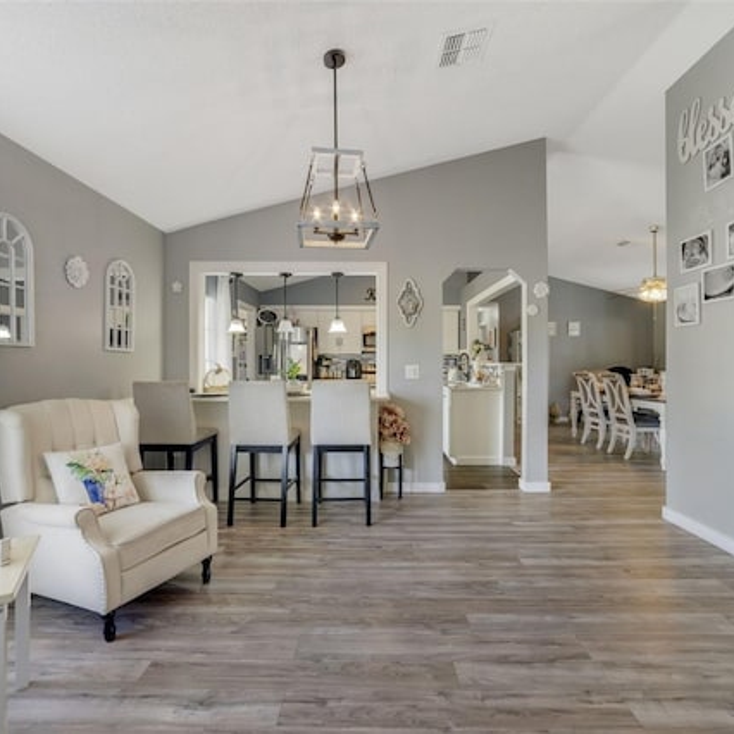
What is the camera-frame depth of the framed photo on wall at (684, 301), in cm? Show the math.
Edges: (685, 284), (688, 325)
Actual size parallel to the image plane ≈ 29.9 cm
Apparent size = √((688 − 685)² + (325 − 284)²) = 41 px
Focal length ≈ 470 px
Distance = focal length × actual size / apparent size = 470 × 29.9 / 41 = 342.8 cm
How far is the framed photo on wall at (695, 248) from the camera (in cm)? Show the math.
Edges: (695, 235), (695, 269)
Actual size parallel to the image plane ≈ 24.1 cm
Apparent size = 269 − 235 = 34 px
Distance = focal length × actual size / apparent size = 470 × 24.1 / 34 = 333.1 cm
